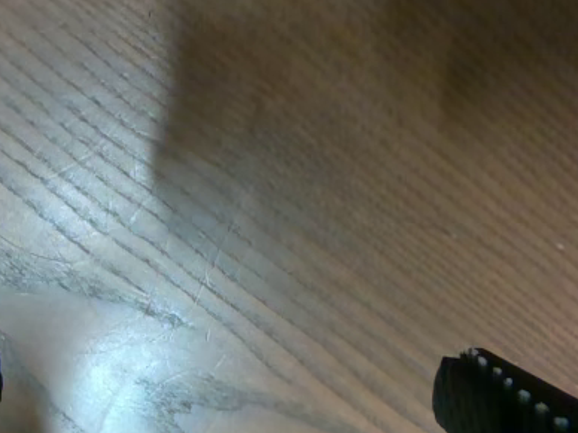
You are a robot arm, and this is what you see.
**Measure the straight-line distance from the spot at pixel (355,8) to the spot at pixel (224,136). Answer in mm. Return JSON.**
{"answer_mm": 55}

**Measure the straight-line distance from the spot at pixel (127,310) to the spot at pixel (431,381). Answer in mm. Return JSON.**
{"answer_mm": 116}

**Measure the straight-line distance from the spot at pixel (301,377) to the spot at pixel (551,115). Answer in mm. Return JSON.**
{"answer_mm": 122}

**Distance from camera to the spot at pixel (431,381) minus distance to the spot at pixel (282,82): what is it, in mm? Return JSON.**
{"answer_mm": 40}

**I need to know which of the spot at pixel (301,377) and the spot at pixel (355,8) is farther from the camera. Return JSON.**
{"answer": "spot at pixel (301,377)"}

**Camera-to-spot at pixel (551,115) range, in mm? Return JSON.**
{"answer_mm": 163}

